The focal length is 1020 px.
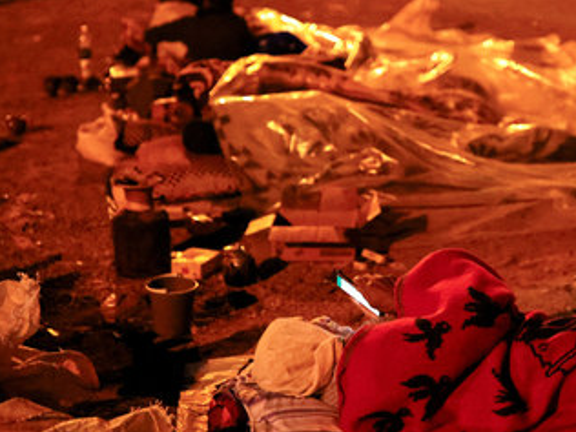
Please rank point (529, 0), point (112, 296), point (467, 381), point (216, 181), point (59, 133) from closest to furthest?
1. point (467, 381)
2. point (112, 296)
3. point (216, 181)
4. point (59, 133)
5. point (529, 0)

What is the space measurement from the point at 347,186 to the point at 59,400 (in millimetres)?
2070

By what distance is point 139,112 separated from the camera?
6079mm

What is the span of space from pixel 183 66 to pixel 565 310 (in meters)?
3.47

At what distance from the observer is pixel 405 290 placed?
2982 millimetres

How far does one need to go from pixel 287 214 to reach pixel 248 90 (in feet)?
3.44

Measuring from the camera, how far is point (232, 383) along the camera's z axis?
309 cm

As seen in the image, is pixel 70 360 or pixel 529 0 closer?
pixel 70 360

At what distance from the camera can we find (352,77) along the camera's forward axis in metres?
5.87

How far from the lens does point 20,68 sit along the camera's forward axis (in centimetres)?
794

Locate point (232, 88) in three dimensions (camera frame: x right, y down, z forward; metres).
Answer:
(-0.30, -0.70, 5.59)

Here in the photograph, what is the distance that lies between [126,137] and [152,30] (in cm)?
122

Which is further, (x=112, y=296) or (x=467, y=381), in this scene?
(x=112, y=296)

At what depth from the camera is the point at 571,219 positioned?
486cm

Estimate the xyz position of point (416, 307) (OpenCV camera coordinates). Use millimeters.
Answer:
(368, 262, 2921)

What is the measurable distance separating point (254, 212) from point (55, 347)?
1650mm

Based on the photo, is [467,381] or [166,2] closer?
[467,381]

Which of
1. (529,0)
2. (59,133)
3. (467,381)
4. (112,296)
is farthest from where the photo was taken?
(529,0)

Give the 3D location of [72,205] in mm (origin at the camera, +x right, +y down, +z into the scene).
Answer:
(-1114, -63, 5495)

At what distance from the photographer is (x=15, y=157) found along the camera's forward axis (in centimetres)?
619

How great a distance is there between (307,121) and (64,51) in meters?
3.64

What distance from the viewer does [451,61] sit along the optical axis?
20.4 feet

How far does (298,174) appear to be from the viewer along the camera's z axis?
5.24 metres
